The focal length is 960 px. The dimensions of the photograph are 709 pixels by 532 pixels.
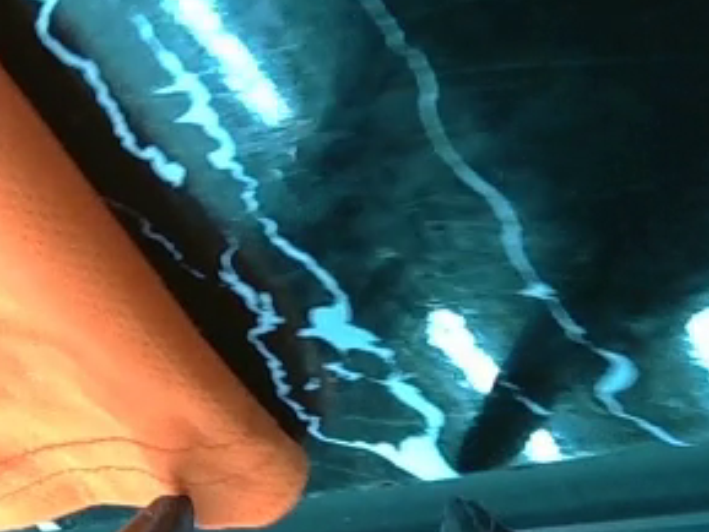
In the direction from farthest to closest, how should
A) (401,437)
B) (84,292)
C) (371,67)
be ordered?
1. (401,437)
2. (84,292)
3. (371,67)

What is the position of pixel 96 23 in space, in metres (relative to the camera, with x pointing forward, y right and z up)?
(0.106, -0.028, 0.026)

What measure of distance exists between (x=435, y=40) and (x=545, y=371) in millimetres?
48

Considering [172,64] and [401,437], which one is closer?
[172,64]

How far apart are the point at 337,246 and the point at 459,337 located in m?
0.020

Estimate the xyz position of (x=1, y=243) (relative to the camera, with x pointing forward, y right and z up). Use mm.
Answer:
(120, -44, 3)

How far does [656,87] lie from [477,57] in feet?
0.055

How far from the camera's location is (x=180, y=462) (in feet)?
0.470

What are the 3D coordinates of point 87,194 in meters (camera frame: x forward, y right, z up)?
(0.120, -0.033, 0.009)

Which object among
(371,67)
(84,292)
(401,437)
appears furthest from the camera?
(401,437)

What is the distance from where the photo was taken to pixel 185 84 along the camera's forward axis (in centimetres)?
10.8

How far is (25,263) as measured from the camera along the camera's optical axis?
0.121 metres

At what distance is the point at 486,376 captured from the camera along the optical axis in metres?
0.128

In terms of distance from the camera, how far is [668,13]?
8.7cm

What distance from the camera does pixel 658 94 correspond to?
92 millimetres

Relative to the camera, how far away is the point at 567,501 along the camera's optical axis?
0.547 feet

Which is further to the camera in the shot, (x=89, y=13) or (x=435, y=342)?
(x=435, y=342)

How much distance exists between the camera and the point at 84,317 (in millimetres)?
126

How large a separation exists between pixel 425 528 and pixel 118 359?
3.28 inches

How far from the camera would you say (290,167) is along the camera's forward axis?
0.112 metres

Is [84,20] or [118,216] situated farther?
[118,216]

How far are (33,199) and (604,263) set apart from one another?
2.62 inches

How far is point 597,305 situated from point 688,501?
62 millimetres
